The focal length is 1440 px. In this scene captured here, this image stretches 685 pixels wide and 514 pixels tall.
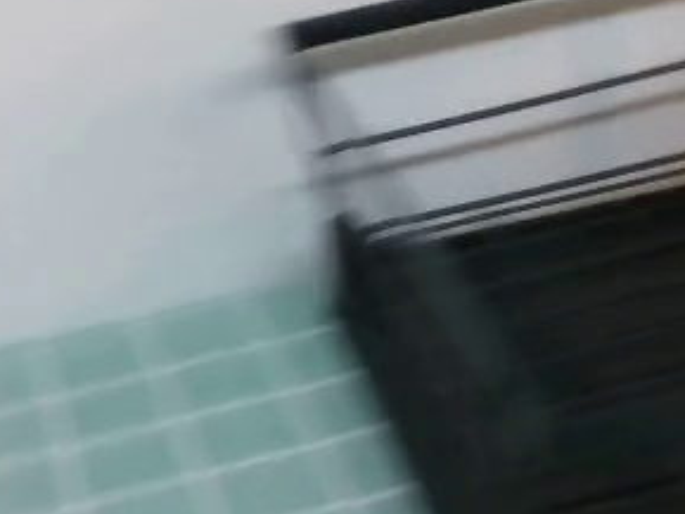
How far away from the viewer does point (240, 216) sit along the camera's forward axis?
0.61 m

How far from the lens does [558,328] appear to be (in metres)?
0.58

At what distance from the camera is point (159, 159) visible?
594 mm

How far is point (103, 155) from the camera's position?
587mm

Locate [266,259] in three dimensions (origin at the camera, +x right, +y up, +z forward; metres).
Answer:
(-0.033, -0.001, 0.627)

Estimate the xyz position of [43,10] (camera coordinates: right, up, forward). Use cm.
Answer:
(-11.3, 9.2, 55.6)

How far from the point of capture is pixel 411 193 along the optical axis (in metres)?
0.63

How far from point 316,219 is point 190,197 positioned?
0.06 m

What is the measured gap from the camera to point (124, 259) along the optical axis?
61.0cm

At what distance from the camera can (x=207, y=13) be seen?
572mm

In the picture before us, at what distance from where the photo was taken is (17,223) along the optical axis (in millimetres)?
590

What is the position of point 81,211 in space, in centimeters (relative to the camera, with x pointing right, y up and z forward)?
(-10.7, 1.8, 59.6)

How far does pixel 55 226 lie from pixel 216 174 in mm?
70

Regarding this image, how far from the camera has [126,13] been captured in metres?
0.56
